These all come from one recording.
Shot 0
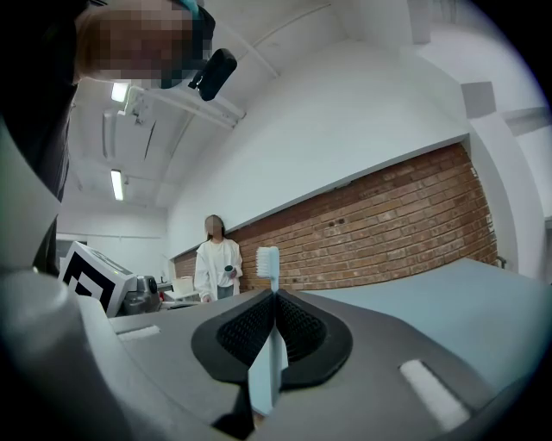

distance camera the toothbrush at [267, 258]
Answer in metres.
0.107
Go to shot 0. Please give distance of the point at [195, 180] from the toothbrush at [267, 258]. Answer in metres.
2.500
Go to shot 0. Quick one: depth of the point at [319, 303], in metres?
0.082
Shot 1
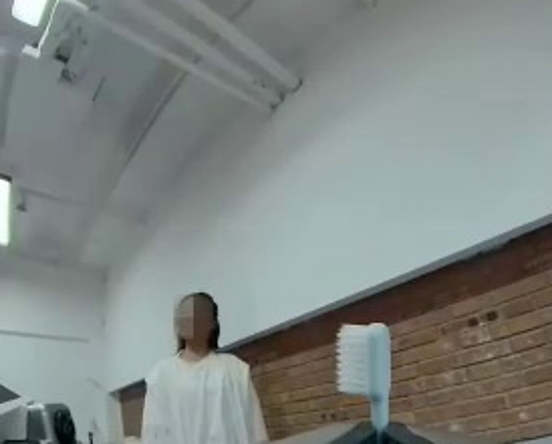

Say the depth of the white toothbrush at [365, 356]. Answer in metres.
0.096
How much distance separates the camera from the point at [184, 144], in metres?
2.629
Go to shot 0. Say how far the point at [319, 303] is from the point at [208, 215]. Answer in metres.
1.772
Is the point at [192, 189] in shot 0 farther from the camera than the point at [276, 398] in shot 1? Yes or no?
Yes.
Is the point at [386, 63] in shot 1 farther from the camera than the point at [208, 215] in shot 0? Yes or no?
No.
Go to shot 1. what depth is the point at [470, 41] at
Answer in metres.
1.001
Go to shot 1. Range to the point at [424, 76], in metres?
1.128
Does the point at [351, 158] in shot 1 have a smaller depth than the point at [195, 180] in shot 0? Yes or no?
Yes.
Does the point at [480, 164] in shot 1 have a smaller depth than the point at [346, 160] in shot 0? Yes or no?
No.
